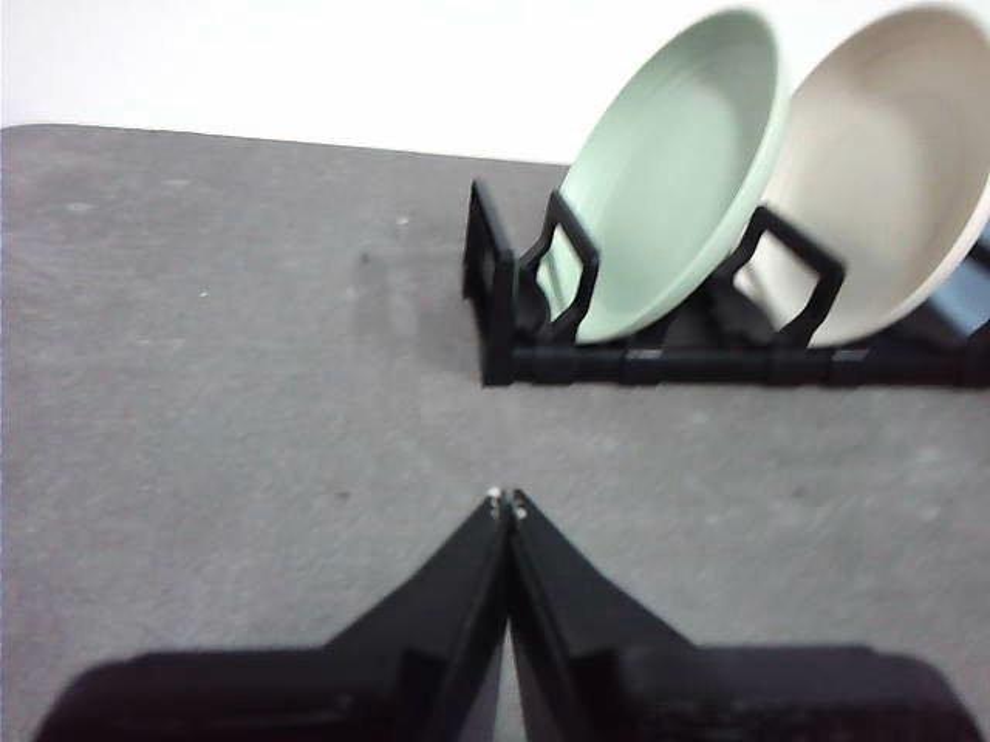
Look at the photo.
Q1. Are my fingertips within 16 inches of the rack at (619, 348)?
A1. Yes.

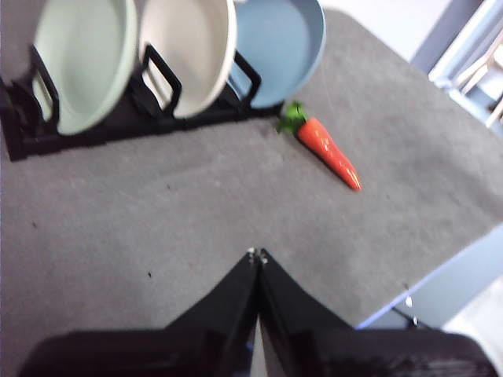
Q2. Are my fingertips within 7 inches of the green plate at (82, 60)?
A2. No.

